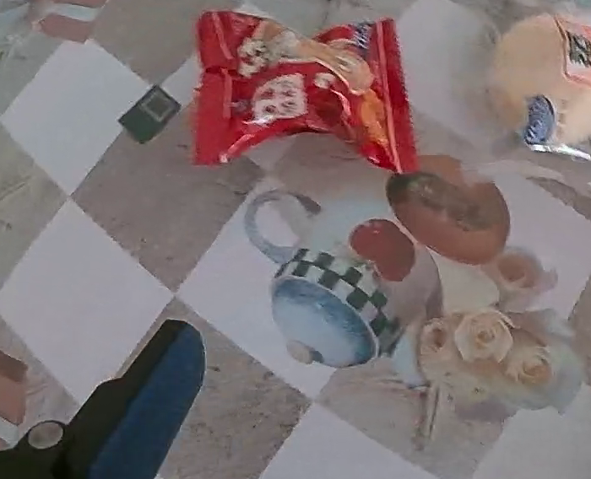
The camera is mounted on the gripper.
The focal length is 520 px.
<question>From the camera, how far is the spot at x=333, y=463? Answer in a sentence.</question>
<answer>I'd estimate 18.1 cm.</answer>
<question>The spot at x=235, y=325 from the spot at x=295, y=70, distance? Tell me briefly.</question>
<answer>About 9.7 cm.</answer>
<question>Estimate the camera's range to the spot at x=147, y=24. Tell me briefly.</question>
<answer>Approximately 23.5 cm.</answer>
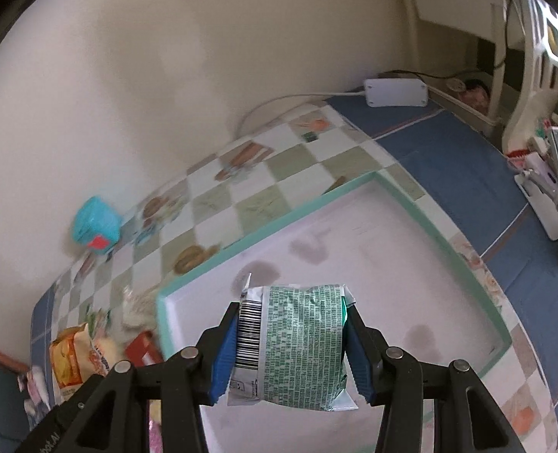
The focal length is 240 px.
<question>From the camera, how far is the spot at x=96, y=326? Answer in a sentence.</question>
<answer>I'd estimate 26.6 cm.</answer>
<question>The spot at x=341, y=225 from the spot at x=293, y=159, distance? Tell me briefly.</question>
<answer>About 14.1 cm.</answer>
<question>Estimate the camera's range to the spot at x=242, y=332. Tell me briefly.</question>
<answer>Approximately 9.9 cm.</answer>
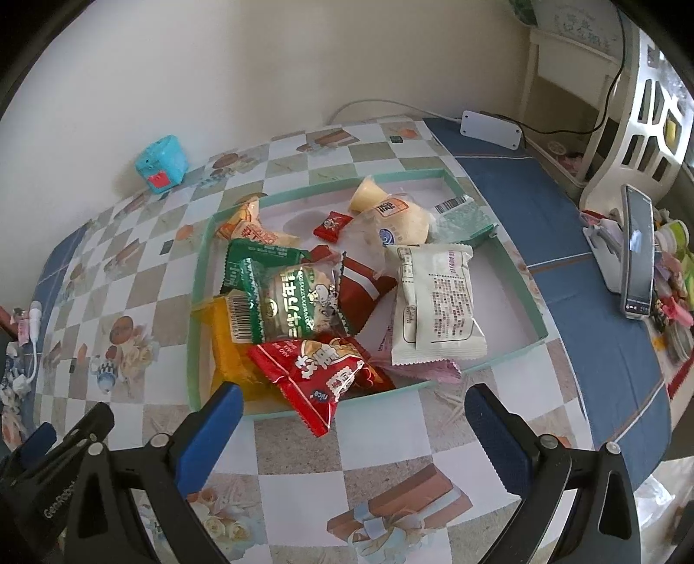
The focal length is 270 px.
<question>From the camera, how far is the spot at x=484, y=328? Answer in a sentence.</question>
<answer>I'd estimate 21.3 cm.</answer>
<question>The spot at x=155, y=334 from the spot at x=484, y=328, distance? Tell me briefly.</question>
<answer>About 33.6 cm.</answer>
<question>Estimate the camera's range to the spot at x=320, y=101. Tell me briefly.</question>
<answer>Approximately 38.8 cm.</answer>
